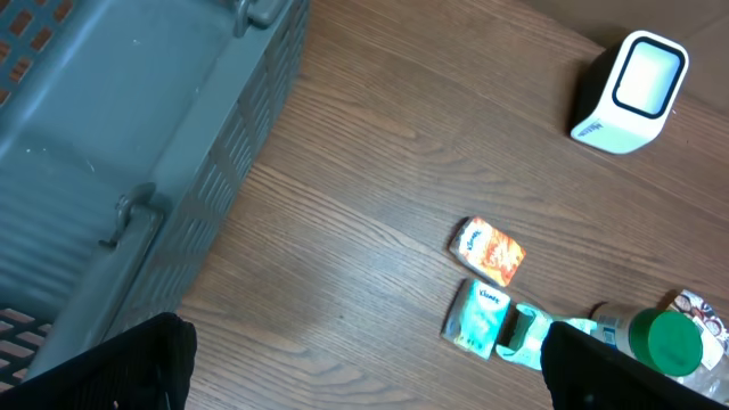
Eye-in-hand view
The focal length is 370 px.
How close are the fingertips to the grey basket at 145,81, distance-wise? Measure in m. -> 0.416 metres
